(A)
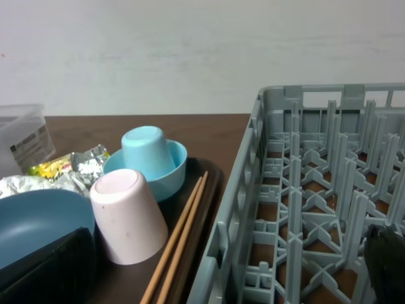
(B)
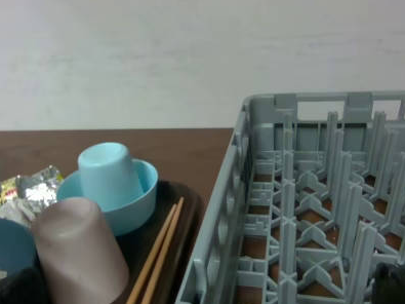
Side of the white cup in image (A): left.
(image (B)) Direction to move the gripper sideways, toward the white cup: left.
